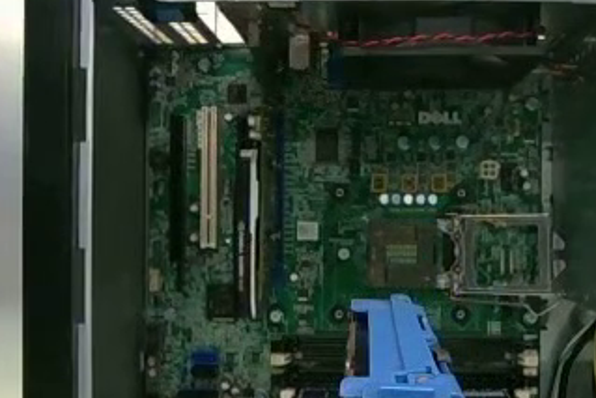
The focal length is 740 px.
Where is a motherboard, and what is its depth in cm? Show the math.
Position in the image: (307, 195)
Edges: (148, 236), (551, 241)
Size in pixels = √((551 − 148)² + (241 − 236)²) = 403 px
Physical size ≈ 24.5 cm
Distance = focal length × physical size / size in pixels = 740 × 24.5 / 403 = 45.0 cm
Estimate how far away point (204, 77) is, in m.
0.460
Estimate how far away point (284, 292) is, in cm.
45.8
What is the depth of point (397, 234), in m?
0.455
